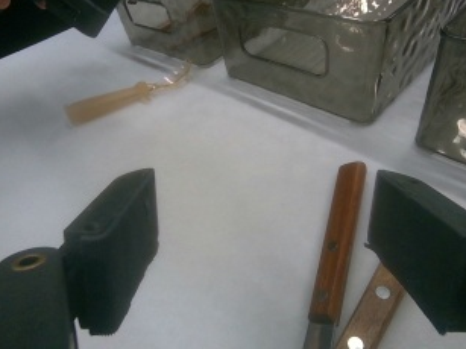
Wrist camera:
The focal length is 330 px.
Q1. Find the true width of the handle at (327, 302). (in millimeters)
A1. about 14 mm

